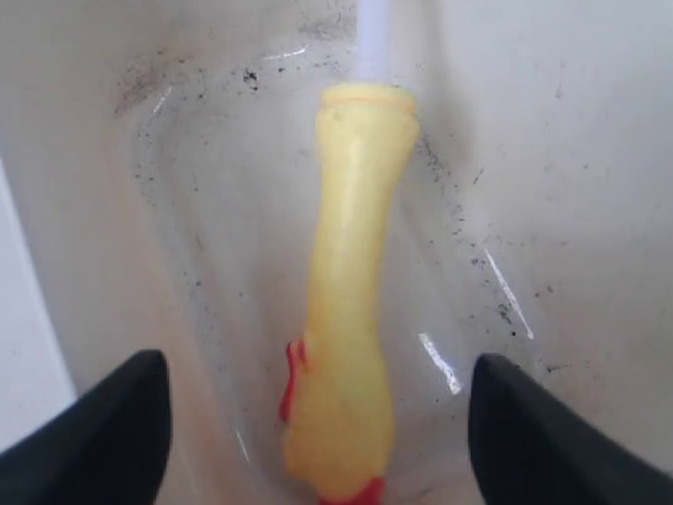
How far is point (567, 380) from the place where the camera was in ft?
0.89

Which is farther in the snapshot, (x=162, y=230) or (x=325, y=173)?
(x=162, y=230)

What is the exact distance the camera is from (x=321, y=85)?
313 millimetres

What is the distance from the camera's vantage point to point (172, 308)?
26.4 cm

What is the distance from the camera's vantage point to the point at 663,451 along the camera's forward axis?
19.4 centimetres

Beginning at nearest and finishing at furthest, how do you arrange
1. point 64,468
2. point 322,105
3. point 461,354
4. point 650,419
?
point 64,468, point 650,419, point 322,105, point 461,354

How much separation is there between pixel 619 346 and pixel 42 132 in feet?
0.68

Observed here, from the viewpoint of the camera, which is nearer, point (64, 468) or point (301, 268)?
point (64, 468)

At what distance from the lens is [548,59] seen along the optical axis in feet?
0.72

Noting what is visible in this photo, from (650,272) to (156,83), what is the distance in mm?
227

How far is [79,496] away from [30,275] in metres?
0.06

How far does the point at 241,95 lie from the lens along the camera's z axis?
0.31 meters

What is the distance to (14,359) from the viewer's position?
0.26 metres

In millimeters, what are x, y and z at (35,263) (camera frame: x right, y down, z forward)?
(-62, 2, 124)

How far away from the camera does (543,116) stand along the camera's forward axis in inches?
9.12

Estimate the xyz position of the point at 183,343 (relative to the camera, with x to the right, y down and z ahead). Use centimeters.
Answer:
(-6.5, 3.9, 25.9)

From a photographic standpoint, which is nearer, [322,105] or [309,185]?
[322,105]

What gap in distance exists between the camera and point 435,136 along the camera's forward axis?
0.30 m

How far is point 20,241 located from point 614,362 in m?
0.21

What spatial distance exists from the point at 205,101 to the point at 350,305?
140 mm

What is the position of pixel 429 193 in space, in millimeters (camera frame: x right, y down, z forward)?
(45, -29, 299)

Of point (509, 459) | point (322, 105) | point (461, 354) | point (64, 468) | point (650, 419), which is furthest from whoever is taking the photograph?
point (461, 354)

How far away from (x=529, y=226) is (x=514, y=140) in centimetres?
3.9
